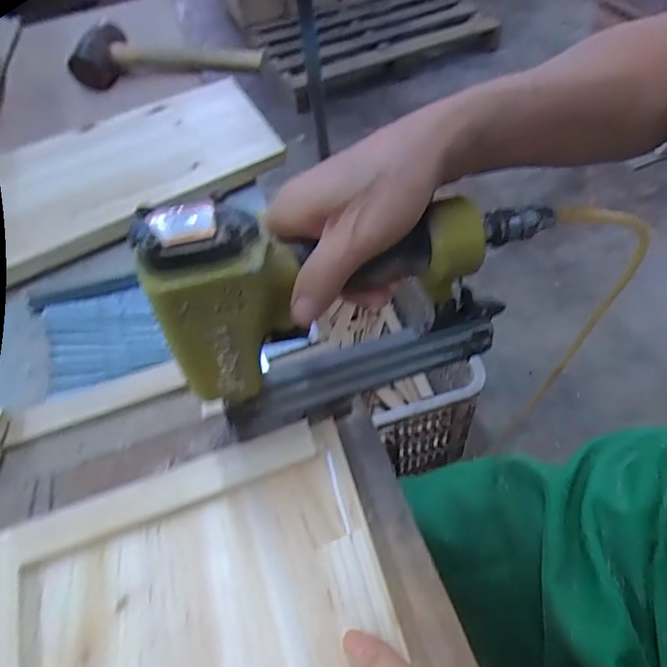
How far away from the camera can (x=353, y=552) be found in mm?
262

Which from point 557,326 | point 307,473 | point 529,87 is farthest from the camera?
point 557,326

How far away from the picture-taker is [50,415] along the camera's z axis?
15.84 inches

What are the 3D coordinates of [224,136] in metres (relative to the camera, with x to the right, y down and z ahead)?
(-0.123, -0.221, 0.558)

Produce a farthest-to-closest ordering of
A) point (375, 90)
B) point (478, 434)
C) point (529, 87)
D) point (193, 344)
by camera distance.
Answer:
1. point (375, 90)
2. point (478, 434)
3. point (529, 87)
4. point (193, 344)

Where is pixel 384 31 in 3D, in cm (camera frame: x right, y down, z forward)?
(21.9, -129.6, 213.7)

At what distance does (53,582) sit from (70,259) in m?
0.321

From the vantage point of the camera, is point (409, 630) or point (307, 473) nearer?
point (409, 630)

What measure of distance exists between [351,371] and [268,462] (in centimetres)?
8.5

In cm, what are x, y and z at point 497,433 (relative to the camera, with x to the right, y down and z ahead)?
(35.0, 21.4, 104.9)

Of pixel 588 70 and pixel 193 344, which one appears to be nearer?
pixel 193 344

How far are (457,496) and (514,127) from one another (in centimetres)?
31.6

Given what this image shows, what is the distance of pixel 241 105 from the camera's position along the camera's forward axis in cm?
58.6

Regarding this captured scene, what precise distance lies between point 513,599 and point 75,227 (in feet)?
1.781

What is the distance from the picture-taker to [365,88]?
1.955 m

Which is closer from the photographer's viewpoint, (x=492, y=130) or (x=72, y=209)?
(x=492, y=130)

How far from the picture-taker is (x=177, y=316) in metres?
0.237

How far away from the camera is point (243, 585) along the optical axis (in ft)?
0.991

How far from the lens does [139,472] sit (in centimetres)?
34.4

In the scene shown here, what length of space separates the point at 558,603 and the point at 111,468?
0.321m

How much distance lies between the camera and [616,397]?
3.494ft

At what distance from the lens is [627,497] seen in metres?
0.361

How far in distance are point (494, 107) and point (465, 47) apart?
205.1 centimetres
